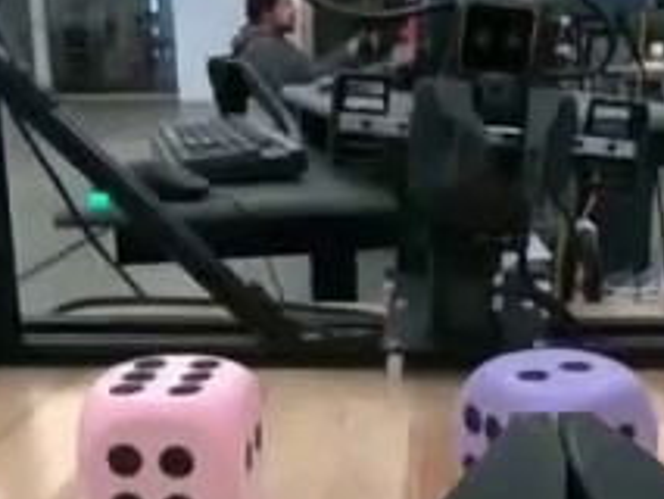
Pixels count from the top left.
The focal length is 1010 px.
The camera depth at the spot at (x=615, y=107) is 58.8cm.
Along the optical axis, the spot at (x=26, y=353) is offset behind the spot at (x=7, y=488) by 21.0cm.
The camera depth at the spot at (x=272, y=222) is 110.3cm.
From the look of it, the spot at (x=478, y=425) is 52.1cm from the camera.
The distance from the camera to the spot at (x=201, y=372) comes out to 54.1cm.
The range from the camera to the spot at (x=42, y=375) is 78.0cm.
